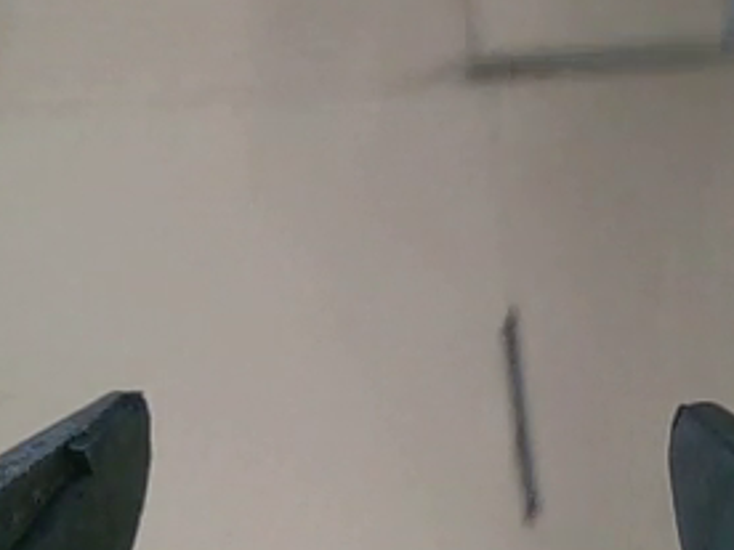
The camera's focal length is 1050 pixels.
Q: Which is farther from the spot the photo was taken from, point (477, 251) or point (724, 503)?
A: point (477, 251)
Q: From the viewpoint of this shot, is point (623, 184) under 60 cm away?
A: yes
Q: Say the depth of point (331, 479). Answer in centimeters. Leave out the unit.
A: 30.9
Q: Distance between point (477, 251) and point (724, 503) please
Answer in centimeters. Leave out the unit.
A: 15.3
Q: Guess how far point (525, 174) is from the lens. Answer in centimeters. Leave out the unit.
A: 25.6
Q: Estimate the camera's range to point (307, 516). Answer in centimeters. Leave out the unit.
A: 31.7
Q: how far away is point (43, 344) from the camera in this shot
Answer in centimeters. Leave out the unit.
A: 34.2
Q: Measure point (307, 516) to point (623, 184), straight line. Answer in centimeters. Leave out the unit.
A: 14.2
